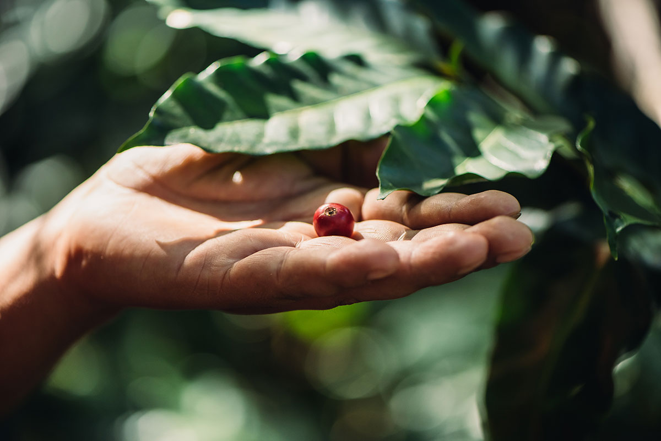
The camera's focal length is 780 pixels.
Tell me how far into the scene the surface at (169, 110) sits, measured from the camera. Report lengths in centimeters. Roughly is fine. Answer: 26 cm
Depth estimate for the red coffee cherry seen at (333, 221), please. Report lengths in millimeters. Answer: 266 mm
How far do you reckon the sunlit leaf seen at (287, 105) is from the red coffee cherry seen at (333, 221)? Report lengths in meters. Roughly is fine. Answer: 0.05 m
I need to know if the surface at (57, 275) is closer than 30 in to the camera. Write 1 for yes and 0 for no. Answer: 1
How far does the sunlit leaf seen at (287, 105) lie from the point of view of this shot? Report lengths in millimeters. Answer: 281 mm
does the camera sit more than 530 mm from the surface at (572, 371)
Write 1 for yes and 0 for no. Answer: 0
